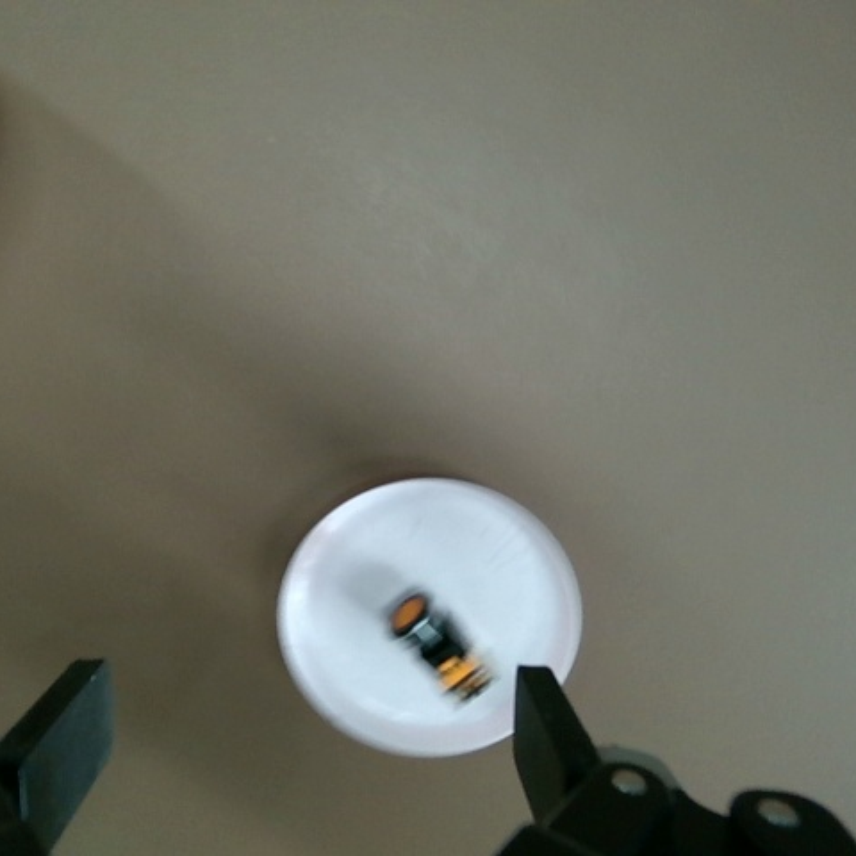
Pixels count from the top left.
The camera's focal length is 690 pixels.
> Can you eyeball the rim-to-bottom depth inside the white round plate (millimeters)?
About 14 mm.
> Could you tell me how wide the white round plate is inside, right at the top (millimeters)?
About 176 mm.
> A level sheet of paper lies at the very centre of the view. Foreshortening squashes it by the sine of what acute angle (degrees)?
About 80 deg.
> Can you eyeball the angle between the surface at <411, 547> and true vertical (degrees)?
About 88 deg.
